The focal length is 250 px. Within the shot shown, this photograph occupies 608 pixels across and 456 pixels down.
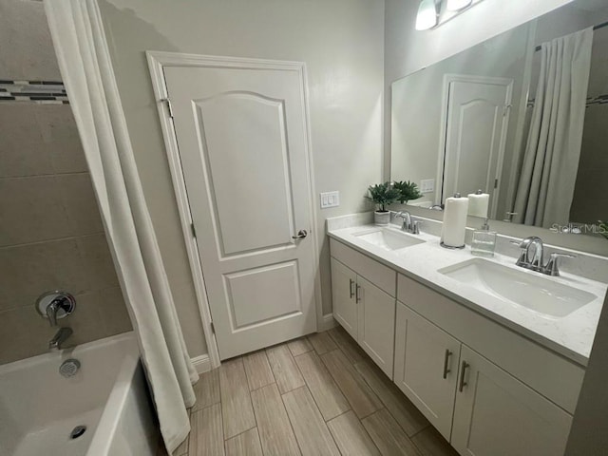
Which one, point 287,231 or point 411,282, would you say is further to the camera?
point 287,231

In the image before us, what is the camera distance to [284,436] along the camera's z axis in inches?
52.5

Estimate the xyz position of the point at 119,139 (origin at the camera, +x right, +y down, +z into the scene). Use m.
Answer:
(-0.83, -0.40, 1.11)

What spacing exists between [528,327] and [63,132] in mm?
2100

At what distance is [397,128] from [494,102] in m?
0.66

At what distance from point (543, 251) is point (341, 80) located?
1547mm

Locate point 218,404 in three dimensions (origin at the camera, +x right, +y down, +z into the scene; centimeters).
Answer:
(-53, 109, 154)

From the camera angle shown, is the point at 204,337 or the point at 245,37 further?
the point at 204,337

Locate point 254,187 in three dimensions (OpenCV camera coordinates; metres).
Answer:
(-0.33, -0.27, 1.66)

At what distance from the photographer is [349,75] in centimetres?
177

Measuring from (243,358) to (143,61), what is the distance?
2.00 metres

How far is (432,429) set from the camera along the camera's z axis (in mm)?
1312

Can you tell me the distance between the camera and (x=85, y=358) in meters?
1.38

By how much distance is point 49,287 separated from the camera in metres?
1.33

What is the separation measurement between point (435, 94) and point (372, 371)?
1866 millimetres

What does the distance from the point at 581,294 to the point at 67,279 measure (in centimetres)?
236

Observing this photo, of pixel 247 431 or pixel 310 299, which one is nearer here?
pixel 247 431

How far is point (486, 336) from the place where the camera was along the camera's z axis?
0.89 meters

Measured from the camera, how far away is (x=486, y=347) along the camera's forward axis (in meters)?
0.89

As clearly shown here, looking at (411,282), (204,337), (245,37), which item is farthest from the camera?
(204,337)

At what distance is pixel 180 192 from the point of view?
1494 mm

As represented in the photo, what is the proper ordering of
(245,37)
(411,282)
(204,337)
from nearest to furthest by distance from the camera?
(411,282) < (245,37) < (204,337)

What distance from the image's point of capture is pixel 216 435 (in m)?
1.36
